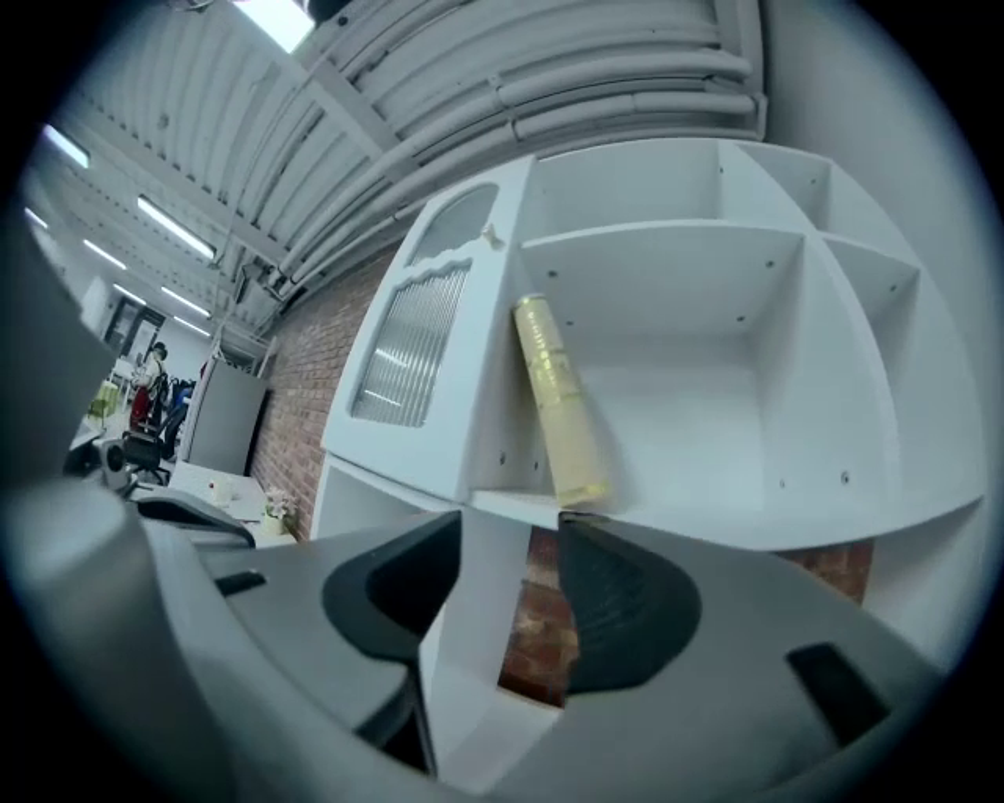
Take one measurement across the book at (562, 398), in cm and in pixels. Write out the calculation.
Real size ~ 4.5 cm
Opposite edges: (535, 405), (582, 394)
Size in the image = sqrt((582 - 535)**2 + (405 - 394)**2) = 48 px
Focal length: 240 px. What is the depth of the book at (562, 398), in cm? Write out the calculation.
Distance from the camera = focal length * real size / size in the image = 240 * 4.5 / 48 = 22.5 cm
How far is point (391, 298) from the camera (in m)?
0.385
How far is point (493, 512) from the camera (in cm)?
19.2
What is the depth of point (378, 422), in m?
0.280
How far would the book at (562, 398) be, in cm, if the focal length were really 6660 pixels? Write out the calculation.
Distance from the camera = focal length * real size / size in the image = 6660 * 4.5 / 48 = 624.4 cm
